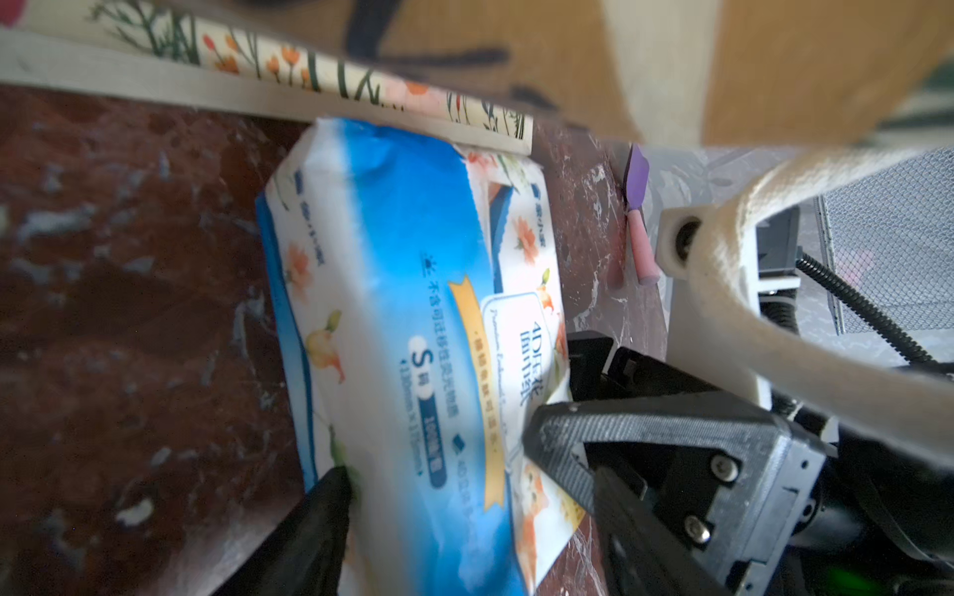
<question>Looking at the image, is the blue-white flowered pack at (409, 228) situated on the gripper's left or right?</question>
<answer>Left.</answer>
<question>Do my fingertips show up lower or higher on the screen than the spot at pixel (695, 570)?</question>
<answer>Higher.</answer>
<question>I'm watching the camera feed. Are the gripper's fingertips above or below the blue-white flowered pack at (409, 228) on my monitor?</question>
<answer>Below.</answer>
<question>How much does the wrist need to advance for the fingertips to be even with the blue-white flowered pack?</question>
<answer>0.016 m.</answer>
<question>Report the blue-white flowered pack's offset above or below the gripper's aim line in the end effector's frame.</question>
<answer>Up by 0.065 m.</answer>
